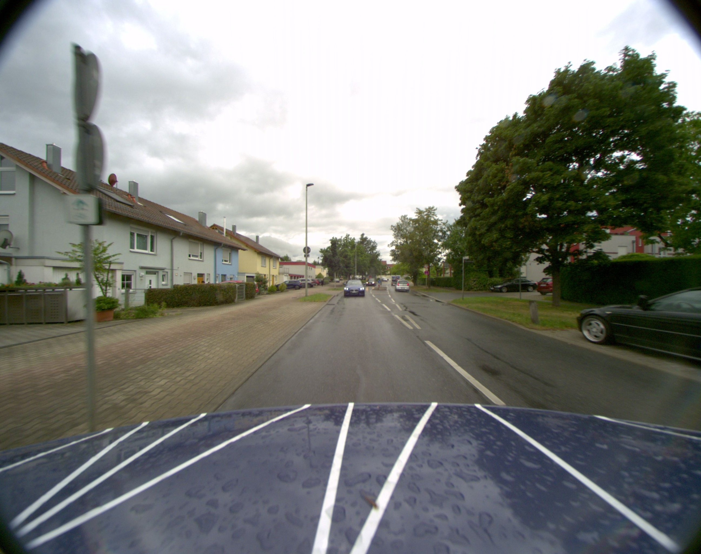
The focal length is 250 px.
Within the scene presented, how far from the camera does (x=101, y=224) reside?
41.9 ft

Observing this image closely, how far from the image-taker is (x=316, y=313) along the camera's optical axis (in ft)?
37.1

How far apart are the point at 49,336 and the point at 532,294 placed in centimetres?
2767

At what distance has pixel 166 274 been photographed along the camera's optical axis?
17.2 m

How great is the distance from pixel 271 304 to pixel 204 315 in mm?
4329

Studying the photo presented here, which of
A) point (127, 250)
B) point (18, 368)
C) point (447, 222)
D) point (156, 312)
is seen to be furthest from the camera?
point (447, 222)

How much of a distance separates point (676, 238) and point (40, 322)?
37518 millimetres

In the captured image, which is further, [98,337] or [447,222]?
[447,222]

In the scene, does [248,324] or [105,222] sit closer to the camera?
[248,324]

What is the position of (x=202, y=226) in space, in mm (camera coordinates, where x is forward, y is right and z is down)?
(25994, -15816, -5610)

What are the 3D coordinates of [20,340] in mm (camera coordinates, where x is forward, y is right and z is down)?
(6590, -8859, 1611)

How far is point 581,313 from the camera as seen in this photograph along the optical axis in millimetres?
10138

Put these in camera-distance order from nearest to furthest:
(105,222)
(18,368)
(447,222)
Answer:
(18,368)
(105,222)
(447,222)

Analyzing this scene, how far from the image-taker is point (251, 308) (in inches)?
498

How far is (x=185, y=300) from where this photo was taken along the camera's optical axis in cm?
1265

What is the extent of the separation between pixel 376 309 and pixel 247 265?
26.0 metres

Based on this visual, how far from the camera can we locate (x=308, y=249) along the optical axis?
19175 millimetres

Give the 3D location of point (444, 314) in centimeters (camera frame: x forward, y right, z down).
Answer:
(1089, 411, 153)

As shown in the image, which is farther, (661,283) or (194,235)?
(194,235)

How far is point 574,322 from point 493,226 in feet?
16.3

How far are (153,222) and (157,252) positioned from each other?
6.81 ft

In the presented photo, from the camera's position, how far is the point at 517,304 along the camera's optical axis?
13.3 meters

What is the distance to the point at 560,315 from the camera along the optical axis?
30.9 ft
